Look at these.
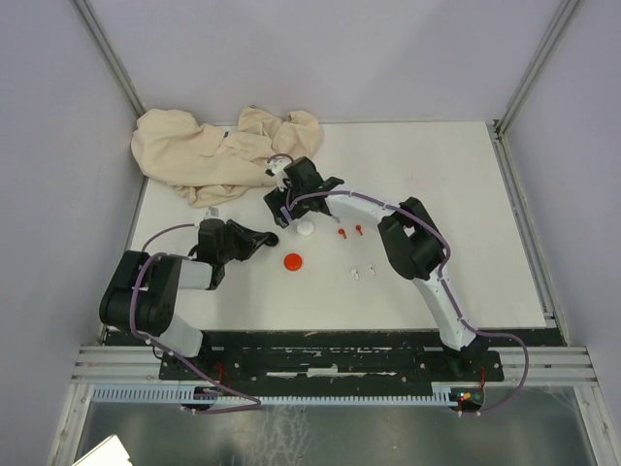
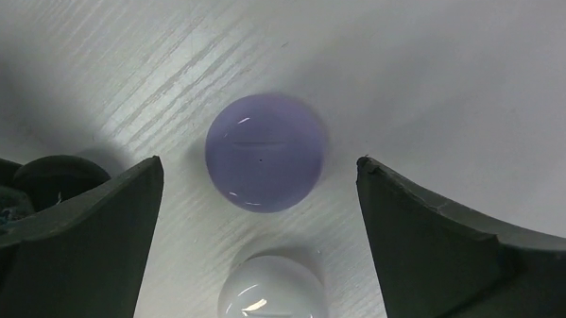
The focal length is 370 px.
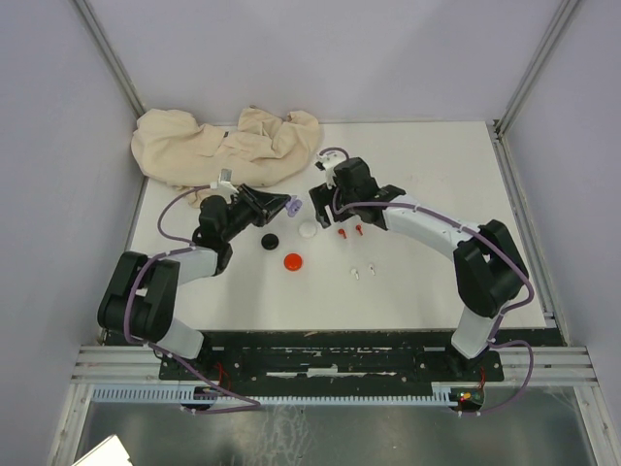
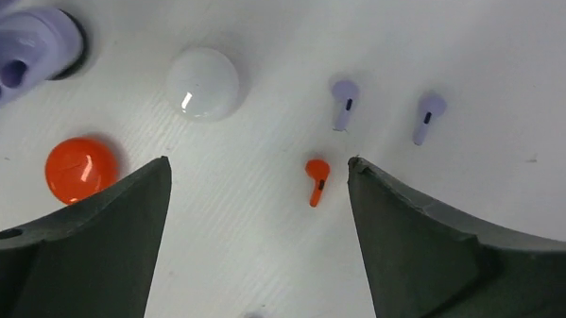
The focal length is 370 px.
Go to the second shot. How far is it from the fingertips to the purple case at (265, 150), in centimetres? 0.9 cm
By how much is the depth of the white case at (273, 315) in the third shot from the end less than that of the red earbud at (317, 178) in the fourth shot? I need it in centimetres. 8.6 cm
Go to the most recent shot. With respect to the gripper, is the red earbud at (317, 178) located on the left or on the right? right
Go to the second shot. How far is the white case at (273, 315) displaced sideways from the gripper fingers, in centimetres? right 0.6 cm
